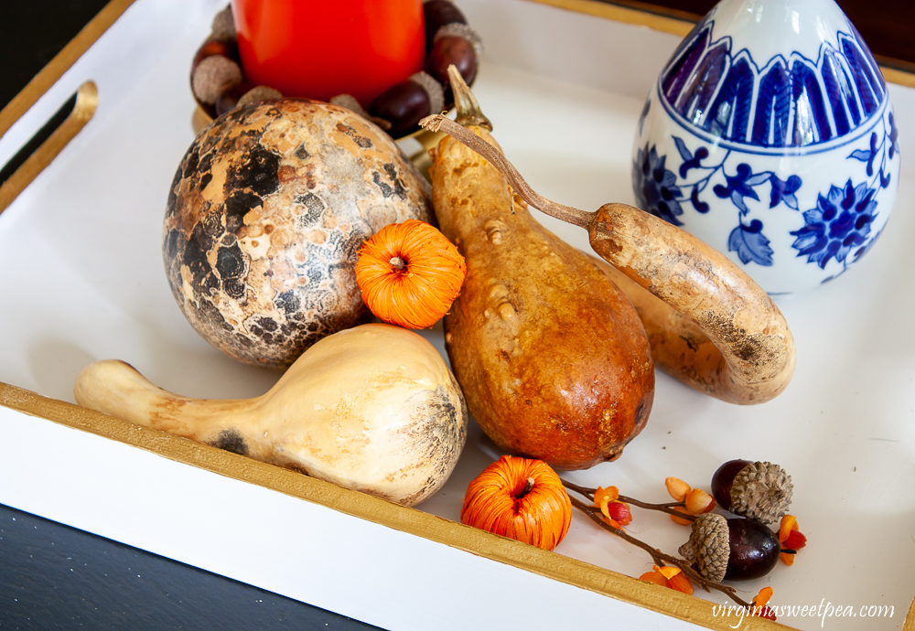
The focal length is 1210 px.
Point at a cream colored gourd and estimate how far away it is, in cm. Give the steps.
Pixel: (320, 411)
Edge pixels: (76, 398), (466, 420)
Apparent size = √((466 − 76)² + (420 − 398)²) = 391 px
Actual size ≈ 14.1 cm
Distance from the camera = focal length × actual size / apparent size = 1210 × 14.1 / 391 = 43.6 cm
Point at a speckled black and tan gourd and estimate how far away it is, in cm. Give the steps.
Pixel: (281, 225)
Edge pixels: (206, 338), (354, 113)
Apparent size = √((354 − 206)² + (338 − 113)²) = 269 px
Actual size ≈ 10.4 cm
Distance from the camera = focal length × actual size / apparent size = 1210 × 10.4 / 269 = 46.8 cm
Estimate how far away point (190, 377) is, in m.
0.51
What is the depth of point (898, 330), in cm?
52.0
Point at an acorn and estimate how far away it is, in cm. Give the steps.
Pixel: (730, 548)
Edge pixels: (680, 546), (780, 553)
Apparent size = √((780 − 680)² + (553 − 546)²) = 100 px
Actual size ≈ 3.5 cm
Distance from the camera = focal length × actual size / apparent size = 1210 × 3.5 / 100 = 42.4 cm
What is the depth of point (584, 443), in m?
0.44
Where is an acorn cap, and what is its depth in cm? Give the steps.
Pixel: (708, 546)
Edge pixels: (708, 513), (709, 580)
Apparent size = √((709 − 708)² + (580 − 513)²) = 67 px
Actual size ≈ 2.4 cm
Distance from the camera = focal length × actual size / apparent size = 1210 × 2.4 / 67 = 43.3 cm
